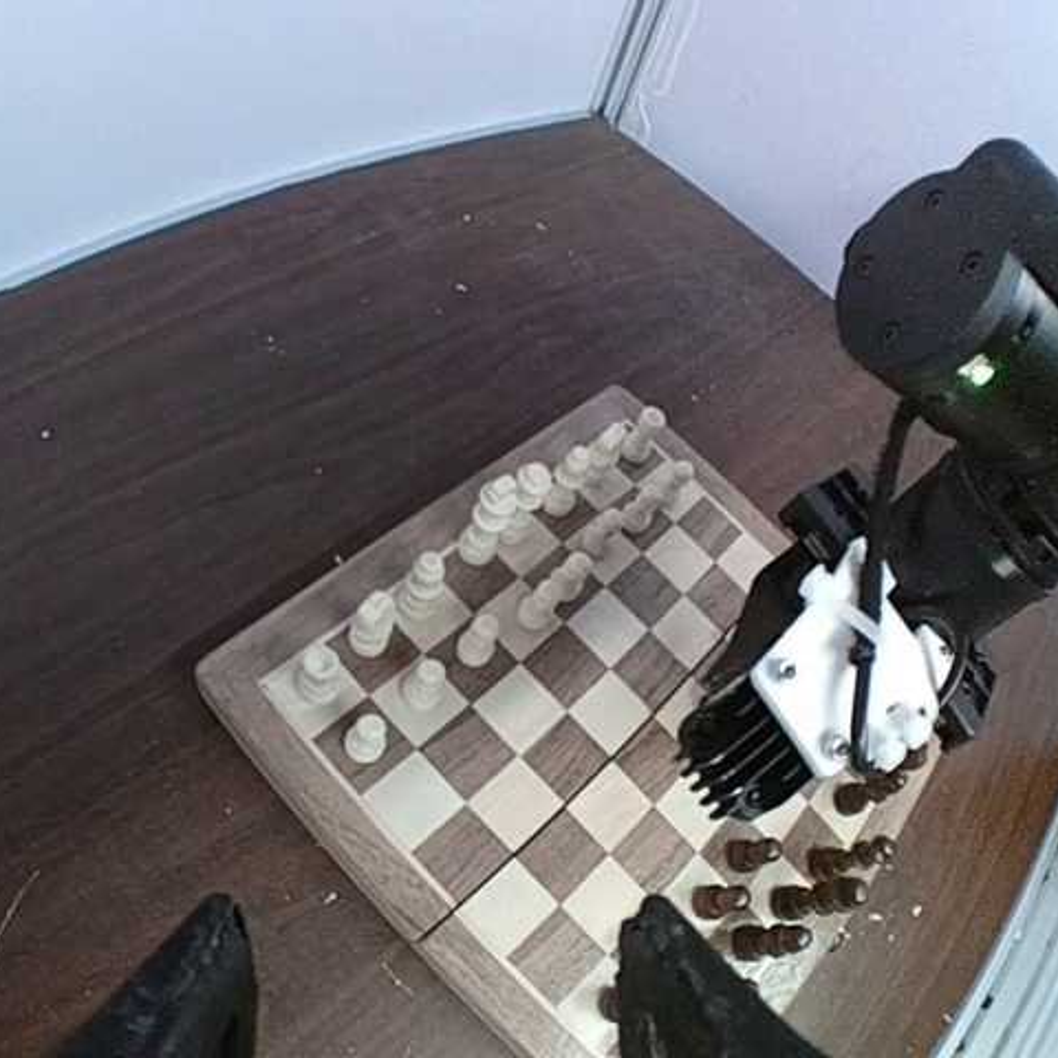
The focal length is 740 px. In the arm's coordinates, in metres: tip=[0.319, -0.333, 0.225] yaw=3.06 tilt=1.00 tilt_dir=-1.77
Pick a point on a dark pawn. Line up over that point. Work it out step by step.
Dark pawn: pixel (715, 902)
Spot straight below the gripper: (344, 960)
Gap right in the image ≈ 0.147 m
Gap up in the image ≈ 0.018 m
Image right, in the arm's axes = (cos(yaw), sin(yaw)) = (cos(3.06), sin(3.06)) = (-0.997, 0.082)
Image up, in the arm's axes = (-sin(yaw), cos(yaw)) = (-0.082, -0.997)
Move = gap right * image right + gap up * image up = 0.147 * (-0.997, 0.082) + 0.018 * (-0.082, -0.997) = (-0.148, -0.006) m
New position = tip + move = (0.319, -0.333) + (-0.148, -0.006) = (0.171, -0.339) m
Length of the move = sqrt((-0.148)^2 + (-0.006)^2) = 0.148 m
Already lined up (within 0.02 m)? 0.148 >= 0.02, so no
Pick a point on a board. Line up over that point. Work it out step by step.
Board: pixel (514, 825)
Spot straight below the gripper: (344, 960)
Gap right in the image ≈ 0.065 m
Gap up in the image ≈ 0.055 m
Image right, in the arm's axes = (cos(yaw), sin(yaw)) = (cos(3.06), sin(3.06)) = (-0.997, 0.082)
Image up, in the arm's axes = (-sin(yaw), cos(yaw)) = (-0.082, -0.997)
Move = gap right * image right + gap up * image up = 0.065 * (-0.997, 0.082) + 0.055 * (-0.082, -0.997) = (-0.069, -0.050) m
New position = tip + move = (0.319, -0.333) + (-0.069, -0.050) = (0.250, -0.383) m
Length of the move = sqrt((-0.069)^2 + (-0.050)^2) = 0.085 m
Already lined up (within 0.02 m)? 0.085 >= 0.02, so no
